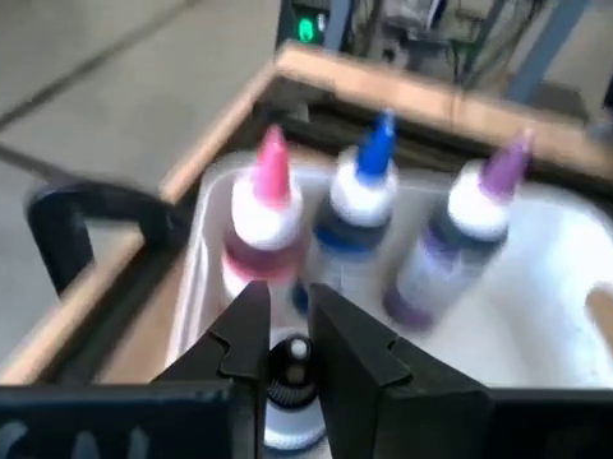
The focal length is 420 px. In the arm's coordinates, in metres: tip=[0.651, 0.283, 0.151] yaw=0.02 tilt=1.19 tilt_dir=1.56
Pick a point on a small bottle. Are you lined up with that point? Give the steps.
Small bottle: at (290, 390)
Spot straight below the gripper: (268, 434)
Offset right in the image ≈ -0.003 m
Offset up in the image ≈ -0.024 m, after correcting for the viewing angle (in raw pixels, the point is above the landing spot)
Image right, in the arm's axes = (cos(yaw), sin(yaw)) = (cos(0.02), sin(0.02)) = (1.000, 0.020)
Image up, in the arm's axes = (-sin(yaw), cos(yaw)) = (-0.020, 1.000)
Move = offset right × image right + offset up × image up = -0.003 × (1.000, 0.020) + (-0.024) × (-0.020, 1.000) = (-0.003, -0.024) m
Target = tip + move = (0.651, 0.283) + (-0.003, -0.024) = (0.648, 0.259) m
Length of the move = √((-0.003)² + (-0.024)²) = 0.024 m
Lined up (within 0.02 m)? 0.024 ≥ 0.02, so no
